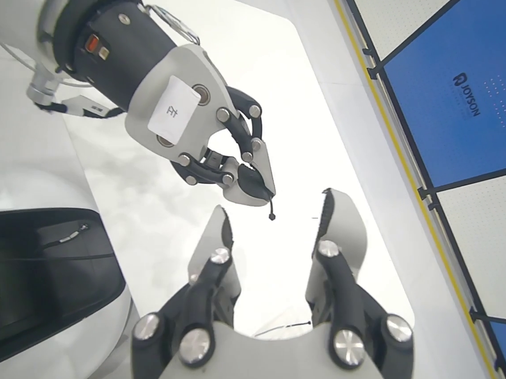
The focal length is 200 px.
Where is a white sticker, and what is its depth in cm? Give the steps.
Location: (177, 103)
Opposite edges: (160, 136), (187, 85)
Span in pixels = sqrt((187 - 160)^2 + (136 - 85)^2) = 58 px
Real span ≈ 3.7 cm
Distance from the camera = focal length * real span / span in pixels = 200 * 3.7 / 58 = 12.8 cm
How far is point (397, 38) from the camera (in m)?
1.888
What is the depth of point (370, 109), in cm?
195.0
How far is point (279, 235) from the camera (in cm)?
41.0
